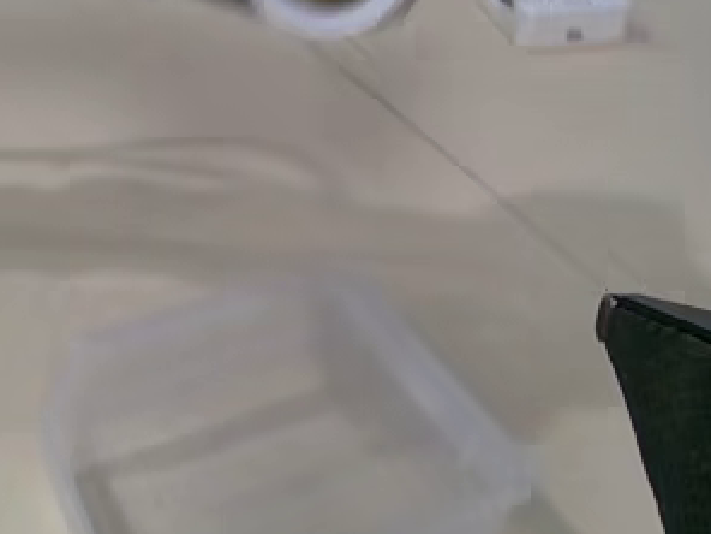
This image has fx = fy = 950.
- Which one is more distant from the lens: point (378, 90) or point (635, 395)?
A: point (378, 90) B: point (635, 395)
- A
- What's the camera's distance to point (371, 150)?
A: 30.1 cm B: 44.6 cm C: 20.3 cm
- B
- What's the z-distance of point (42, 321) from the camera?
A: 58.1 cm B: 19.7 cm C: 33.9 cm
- C
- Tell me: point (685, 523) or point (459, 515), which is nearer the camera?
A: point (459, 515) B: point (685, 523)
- B
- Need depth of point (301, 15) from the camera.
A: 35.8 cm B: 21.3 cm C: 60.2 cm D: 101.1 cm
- B
